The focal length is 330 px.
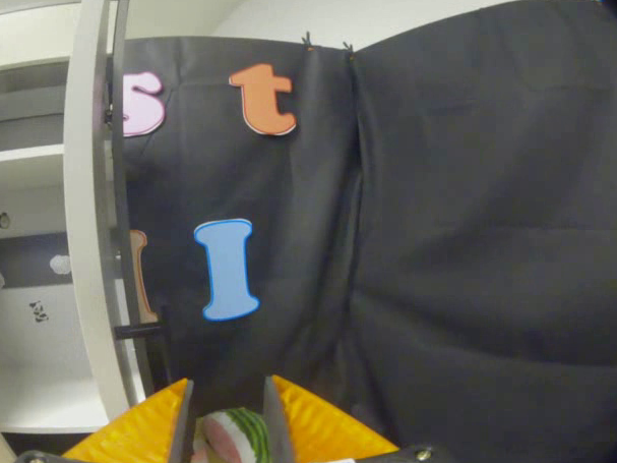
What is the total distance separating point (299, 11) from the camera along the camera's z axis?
4.024 feet

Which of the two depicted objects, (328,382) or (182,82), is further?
(328,382)

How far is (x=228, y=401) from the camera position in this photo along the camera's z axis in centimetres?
73.6

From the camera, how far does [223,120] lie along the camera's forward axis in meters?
0.766

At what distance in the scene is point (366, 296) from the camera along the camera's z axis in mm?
871

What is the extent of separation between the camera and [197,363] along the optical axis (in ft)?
2.309

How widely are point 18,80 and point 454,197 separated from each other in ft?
2.878

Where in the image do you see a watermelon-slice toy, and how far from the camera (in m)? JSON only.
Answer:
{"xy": [240, 441], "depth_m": 0.504}

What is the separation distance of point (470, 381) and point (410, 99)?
826mm

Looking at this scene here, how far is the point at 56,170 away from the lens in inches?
13.00

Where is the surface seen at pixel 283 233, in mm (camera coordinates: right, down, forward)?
(-64, 6, 828)

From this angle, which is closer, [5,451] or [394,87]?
[5,451]

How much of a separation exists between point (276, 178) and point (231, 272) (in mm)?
298

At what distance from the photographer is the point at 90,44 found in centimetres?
12.4

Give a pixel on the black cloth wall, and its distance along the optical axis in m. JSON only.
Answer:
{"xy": [465, 258], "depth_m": 0.694}

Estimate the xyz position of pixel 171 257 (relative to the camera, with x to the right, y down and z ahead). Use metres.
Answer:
(-0.311, 0.068, 0.688)

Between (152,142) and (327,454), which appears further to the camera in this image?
(152,142)

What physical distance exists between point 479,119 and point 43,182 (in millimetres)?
932

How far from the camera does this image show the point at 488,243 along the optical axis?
0.658m
